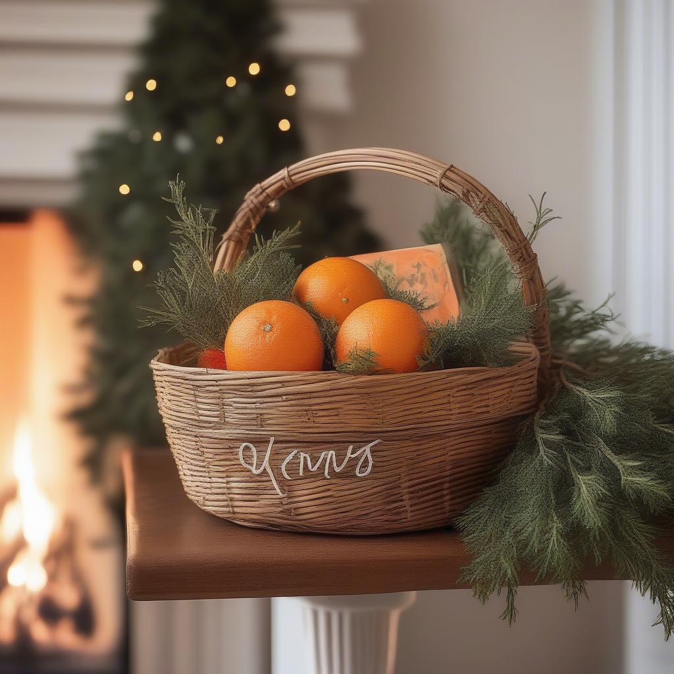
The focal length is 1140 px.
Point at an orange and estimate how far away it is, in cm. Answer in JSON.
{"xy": [274, 339], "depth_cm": 87.4}
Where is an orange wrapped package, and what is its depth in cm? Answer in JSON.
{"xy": [420, 277], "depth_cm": 106.6}
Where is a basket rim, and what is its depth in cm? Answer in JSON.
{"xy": [333, 376], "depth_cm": 84.7}
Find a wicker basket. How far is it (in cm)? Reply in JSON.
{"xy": [351, 415], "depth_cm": 85.4}
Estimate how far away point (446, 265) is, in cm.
107.2
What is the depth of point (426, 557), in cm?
86.4
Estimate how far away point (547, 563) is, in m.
0.828
